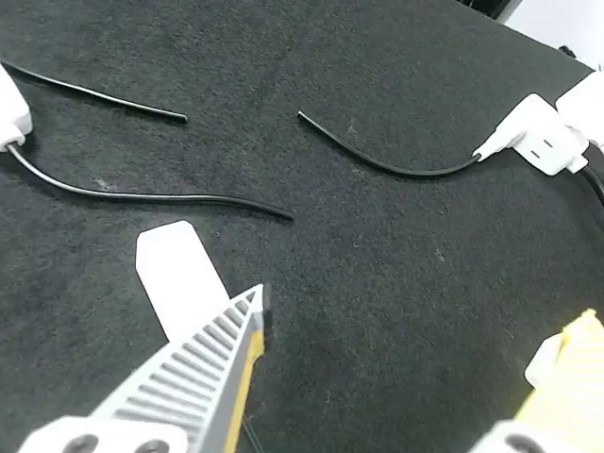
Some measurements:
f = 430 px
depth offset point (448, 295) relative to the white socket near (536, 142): -6.2cm
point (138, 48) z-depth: 24.0cm
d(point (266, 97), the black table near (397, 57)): 11.3cm
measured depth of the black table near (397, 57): 30.3cm
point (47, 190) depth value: 18.7cm
